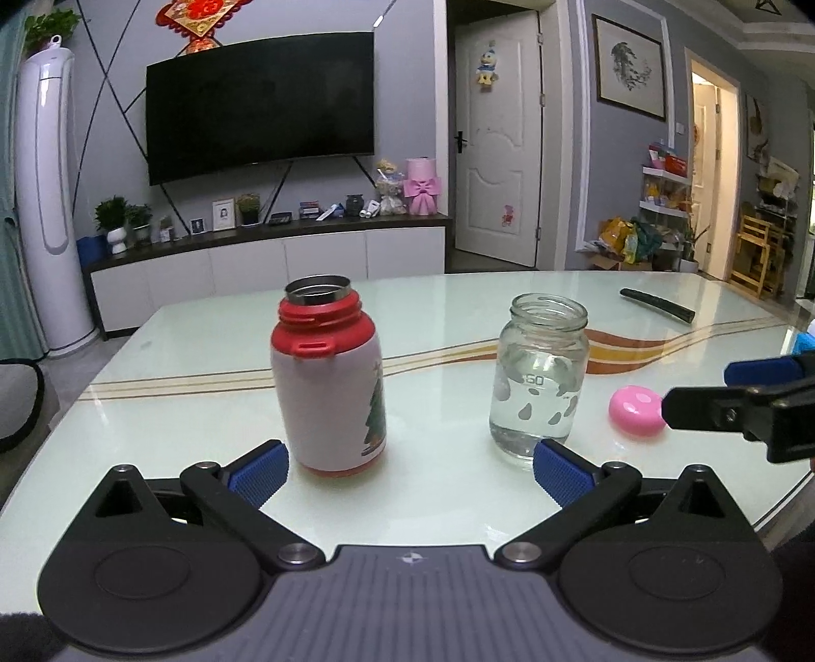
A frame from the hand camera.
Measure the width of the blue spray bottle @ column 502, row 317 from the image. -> I don't see the blue spray bottle anywhere in the frame.
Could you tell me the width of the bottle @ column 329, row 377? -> The bottle @ column 329, row 377 measures 2.8 in across.
